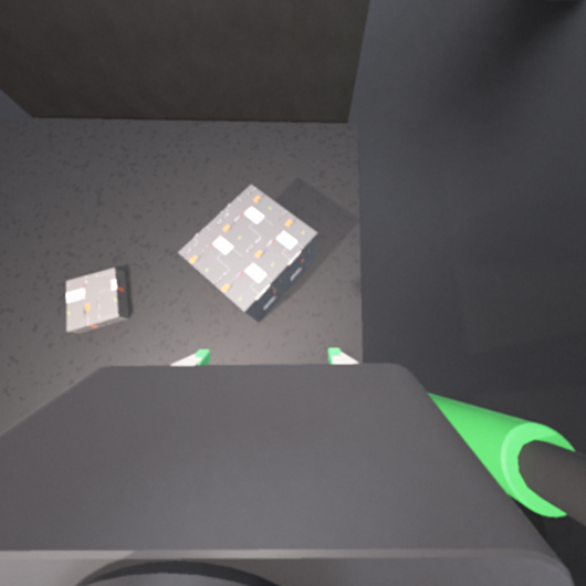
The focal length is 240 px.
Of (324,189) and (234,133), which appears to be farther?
(234,133)

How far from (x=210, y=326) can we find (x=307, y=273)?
16.3cm

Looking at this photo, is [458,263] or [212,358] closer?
[212,358]

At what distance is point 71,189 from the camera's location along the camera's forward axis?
422 millimetres

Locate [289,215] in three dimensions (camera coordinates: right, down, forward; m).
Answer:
(-0.005, -0.097, 0.290)

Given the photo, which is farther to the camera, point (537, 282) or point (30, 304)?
point (537, 282)

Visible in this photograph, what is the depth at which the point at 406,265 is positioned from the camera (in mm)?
1137

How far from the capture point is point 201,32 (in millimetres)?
484

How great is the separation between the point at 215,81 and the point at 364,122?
1.151m

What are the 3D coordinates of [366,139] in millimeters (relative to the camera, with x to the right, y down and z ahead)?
(434, -901, 1354)

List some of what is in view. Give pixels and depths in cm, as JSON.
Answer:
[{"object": "box", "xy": [253, 251], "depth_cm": 27.9}]

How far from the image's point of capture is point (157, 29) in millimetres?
485

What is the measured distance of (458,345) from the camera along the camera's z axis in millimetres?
1028

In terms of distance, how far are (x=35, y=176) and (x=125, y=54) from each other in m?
0.356

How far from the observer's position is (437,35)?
1.569m

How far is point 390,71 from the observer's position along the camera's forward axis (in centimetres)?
149.6

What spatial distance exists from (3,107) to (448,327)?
2970 millimetres

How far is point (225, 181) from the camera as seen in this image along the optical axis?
1.352 feet
